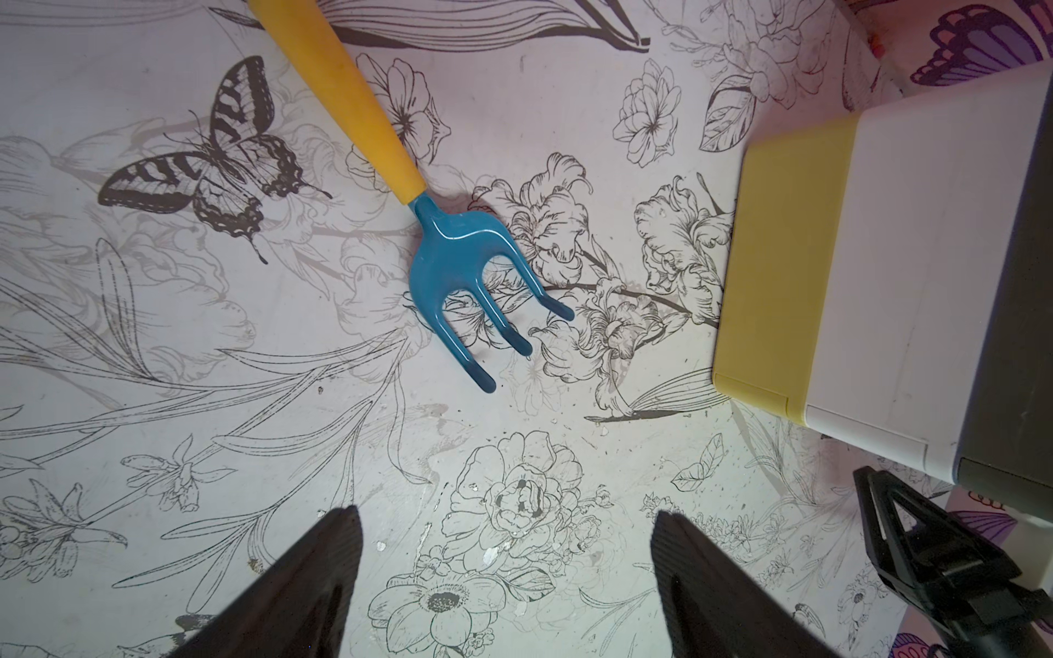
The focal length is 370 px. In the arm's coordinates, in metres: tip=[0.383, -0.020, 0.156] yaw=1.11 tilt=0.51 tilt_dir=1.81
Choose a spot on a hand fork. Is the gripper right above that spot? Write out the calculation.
Hand fork: pixel (466, 238)
Going straight down, the gripper lands at: (416, 375)
Gap right in the image ≈ 0.029 m
Gap up in the image ≈ 0.078 m
Image right, in the arm's axes = (cos(yaw), sin(yaw)) = (cos(1.11), sin(1.11)) = (0.445, 0.896)
Image up, in the arm's axes = (-sin(yaw), cos(yaw)) = (-0.896, 0.445)
Move = gap right × image right + gap up × image up = 0.029 × (0.445, 0.896) + 0.078 × (-0.896, 0.445) = (-0.057, 0.061) m
Target = tip + move = (0.383, -0.020) + (-0.057, 0.061) = (0.326, 0.041) m
Distance to move = √((-0.057)² + 0.061²) = 0.083 m
Lined up (within 0.02 m)? 0.083 ≥ 0.02, so no
